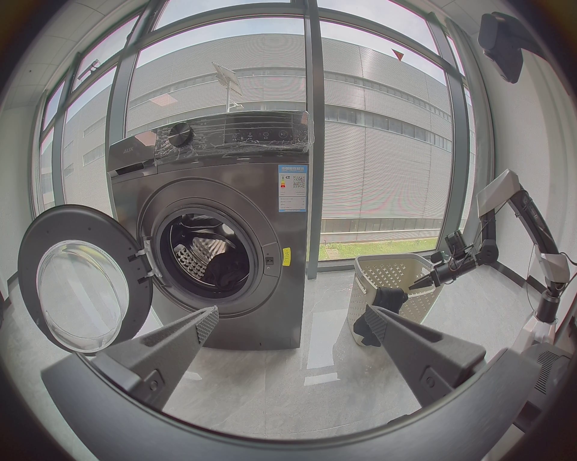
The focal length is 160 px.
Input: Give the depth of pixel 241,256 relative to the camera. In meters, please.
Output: It's 0.560 m away.
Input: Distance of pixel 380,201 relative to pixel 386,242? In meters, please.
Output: About 0.374 m.
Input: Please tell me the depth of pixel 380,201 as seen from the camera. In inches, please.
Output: Depth: 41.3 in.
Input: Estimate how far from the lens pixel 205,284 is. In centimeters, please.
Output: Depth: 51.3 cm.
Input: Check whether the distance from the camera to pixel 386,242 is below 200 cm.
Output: yes
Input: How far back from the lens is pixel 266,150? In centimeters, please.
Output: Roughly 31.5 cm from the viewpoint.
